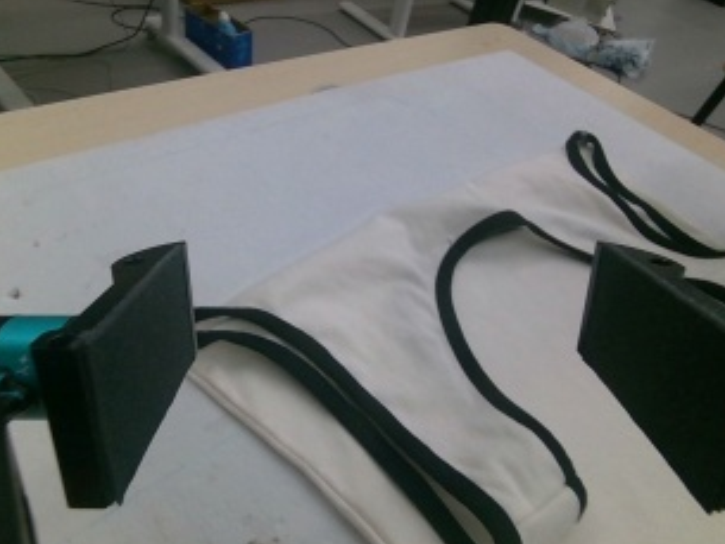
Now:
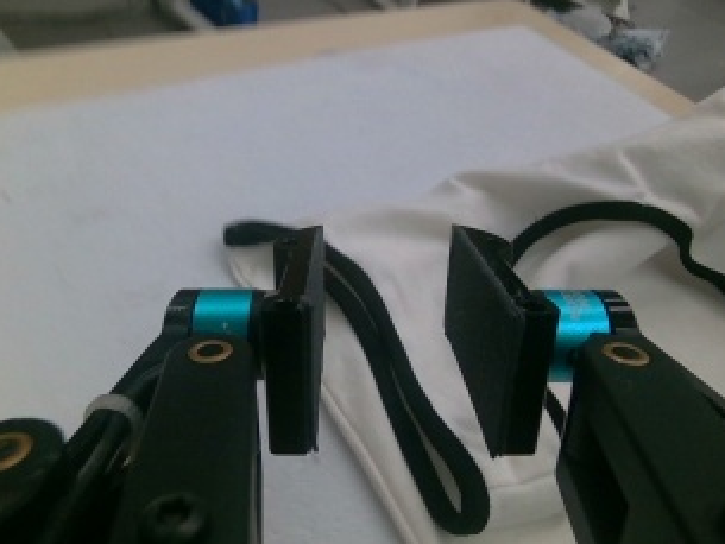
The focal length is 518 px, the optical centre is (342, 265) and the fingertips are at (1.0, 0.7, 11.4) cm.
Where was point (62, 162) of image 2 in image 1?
[85, 208]
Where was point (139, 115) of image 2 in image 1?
[152, 159]
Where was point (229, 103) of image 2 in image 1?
[235, 143]
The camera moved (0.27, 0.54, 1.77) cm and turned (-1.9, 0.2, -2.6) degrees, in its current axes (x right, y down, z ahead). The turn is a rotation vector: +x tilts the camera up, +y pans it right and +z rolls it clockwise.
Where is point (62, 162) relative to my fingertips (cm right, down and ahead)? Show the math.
In image 1: (85, 208)
Lens distortion: small
Without the rotation = (85, 208) rotated by (1.9, -0.2, 2.6) degrees = (85, 179)
Shift in x = 85 - 62 = 23 px
Pixels from centre = 85 - 342 = -257 px
Depth = (focal length * move right - pixels from centre * move ahead) / shift = (518 * 0.27 - (-257) * 1.77) / 23 = (139.86 - (-454.89)) / 23 = 594.75 / 23 = 25.9 cm
Right of the camera = (x - centre x) * depth / focal length = (62 - 342) * 25.9 / 518 = -14.0 cm
Down from the camera = (y - centre y) * depth / focal length = (162 - 265) * 25.9 / 518 = -5.1 cm
Offset = (right, down, depth) - fingertips = (-14.0, -5.1, 25.9) - (1.0, 0.7, 11.4) = (-15.0, -5.8, 14.5) cm
Is that point where the fingertips would close? no
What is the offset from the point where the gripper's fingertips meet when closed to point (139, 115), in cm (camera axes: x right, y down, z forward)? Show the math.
In image 1: (152, 159)
Lens distortion: small
Without the rotation = (152, 159) rotated by (1.9, -0.2, 2.6) degrees = (154, 132)
Shift in y = 132 - 115 = 17 px
Pixels from centre = 132 - 265 = -133 px
Depth = (focal length * move down - pixels from centre * move ahead) / shift = (518 * 0.54 - (-133) * 1.77) / 17 = (279.72 - (-235.41)) / 17 = 515.13 / 17 = 30.3 cm
Right of the camera: about -12.0 cm
Down from the camera: about -8.9 cm
Offset = (right, down, depth) - fingertips = (-12.0, -8.9, 30.3) - (1.0, 0.7, 11.4) = (-13.0, -9.6, 18.9) cm
Is that point where the fingertips would close? no
